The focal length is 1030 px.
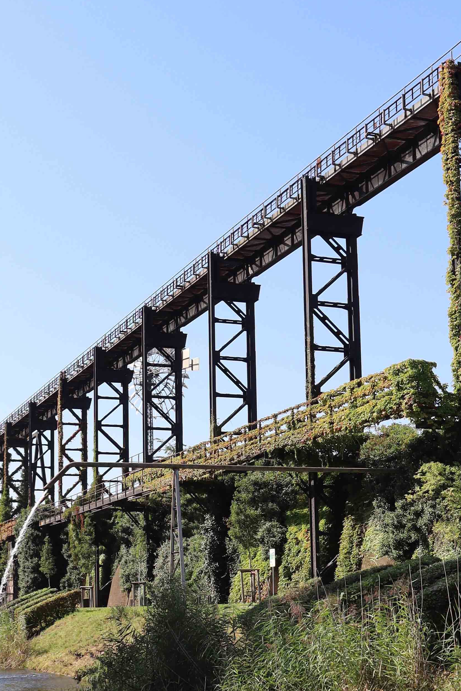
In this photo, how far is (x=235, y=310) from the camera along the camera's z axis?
39560mm

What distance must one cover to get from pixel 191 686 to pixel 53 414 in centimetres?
4751

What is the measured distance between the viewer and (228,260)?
130 feet

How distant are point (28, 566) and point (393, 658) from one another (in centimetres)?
4400

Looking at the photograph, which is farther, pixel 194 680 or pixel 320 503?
pixel 320 503

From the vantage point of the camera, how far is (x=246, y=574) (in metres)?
32.8

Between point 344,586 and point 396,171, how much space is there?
1721 cm

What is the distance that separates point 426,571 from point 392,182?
1856 centimetres

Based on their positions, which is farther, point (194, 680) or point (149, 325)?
point (149, 325)

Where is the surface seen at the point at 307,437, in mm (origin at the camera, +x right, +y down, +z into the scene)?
(2106, 2518, 27766)

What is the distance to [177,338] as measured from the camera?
155 ft

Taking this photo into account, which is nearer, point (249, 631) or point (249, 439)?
point (249, 631)

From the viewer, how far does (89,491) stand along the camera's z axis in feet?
144

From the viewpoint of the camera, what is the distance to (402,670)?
1128 centimetres

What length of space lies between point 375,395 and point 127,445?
28011mm

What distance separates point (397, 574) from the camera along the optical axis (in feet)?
53.8

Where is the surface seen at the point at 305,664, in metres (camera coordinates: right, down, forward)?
(0.95, 4.06, 12.69)

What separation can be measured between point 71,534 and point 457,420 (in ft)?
92.0

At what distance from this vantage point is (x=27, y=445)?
213ft

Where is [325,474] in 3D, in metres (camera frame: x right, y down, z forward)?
(2.80, 3.80, 29.90)

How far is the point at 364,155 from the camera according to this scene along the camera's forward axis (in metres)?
31.1

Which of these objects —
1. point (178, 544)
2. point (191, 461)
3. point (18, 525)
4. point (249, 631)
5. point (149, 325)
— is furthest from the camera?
point (18, 525)

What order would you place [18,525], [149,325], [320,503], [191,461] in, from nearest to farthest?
[320,503] → [191,461] → [149,325] → [18,525]
